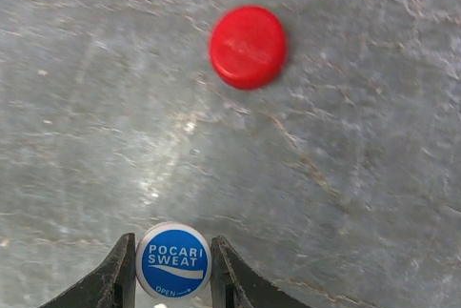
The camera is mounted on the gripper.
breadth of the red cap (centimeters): 3.1
